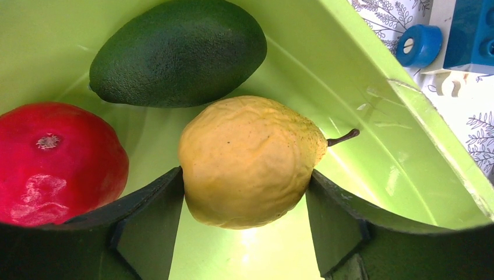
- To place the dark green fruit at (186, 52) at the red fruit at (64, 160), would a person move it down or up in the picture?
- down
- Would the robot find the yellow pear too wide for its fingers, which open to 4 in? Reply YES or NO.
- NO
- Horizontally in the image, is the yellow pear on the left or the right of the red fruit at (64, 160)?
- right
